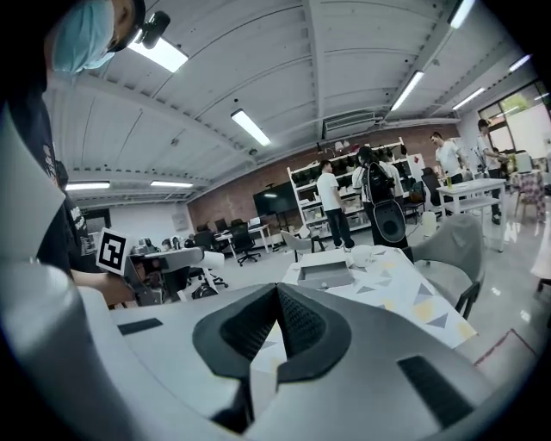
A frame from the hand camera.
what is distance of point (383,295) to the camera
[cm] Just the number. 36.1
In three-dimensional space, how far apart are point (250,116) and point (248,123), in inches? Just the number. 21.4
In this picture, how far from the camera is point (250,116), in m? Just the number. 2.098
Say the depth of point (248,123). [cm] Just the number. 178.4
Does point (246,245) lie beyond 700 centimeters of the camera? Nope
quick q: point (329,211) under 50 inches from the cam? Nope
